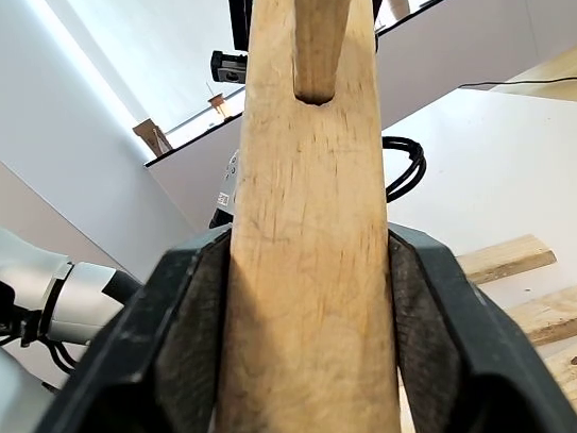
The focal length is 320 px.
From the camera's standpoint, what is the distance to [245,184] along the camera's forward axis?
0.090 metres

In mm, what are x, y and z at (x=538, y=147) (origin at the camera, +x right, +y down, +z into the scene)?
(415, -115, 522)

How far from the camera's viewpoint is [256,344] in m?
0.074

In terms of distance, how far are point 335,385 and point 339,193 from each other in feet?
0.154

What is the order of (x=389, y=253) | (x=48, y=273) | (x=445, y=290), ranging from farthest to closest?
(x=48, y=273), (x=389, y=253), (x=445, y=290)

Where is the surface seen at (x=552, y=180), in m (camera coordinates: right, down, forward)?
(0.370, -0.051, 0.440)

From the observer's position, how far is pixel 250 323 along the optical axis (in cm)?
7.5

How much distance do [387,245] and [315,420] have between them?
44 mm

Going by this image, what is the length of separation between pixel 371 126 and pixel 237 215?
4.7cm

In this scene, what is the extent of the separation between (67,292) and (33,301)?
2.7cm

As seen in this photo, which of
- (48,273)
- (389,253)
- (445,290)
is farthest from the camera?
(48,273)

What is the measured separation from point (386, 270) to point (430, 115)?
0.961 meters

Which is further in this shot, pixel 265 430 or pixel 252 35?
pixel 252 35

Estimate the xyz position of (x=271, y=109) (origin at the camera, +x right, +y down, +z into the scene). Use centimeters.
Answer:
(-0.5, -3.2, 9.7)

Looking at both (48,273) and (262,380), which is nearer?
(262,380)

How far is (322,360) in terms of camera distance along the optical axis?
0.072 metres

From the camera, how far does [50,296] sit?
0.305m

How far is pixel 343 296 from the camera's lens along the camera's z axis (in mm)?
77

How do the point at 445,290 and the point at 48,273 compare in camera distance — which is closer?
the point at 445,290

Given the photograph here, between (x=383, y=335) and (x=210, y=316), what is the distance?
40 mm

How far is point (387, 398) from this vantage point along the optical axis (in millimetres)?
70

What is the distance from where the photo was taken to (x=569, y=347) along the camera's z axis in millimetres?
241

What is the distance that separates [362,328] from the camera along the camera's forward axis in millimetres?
74
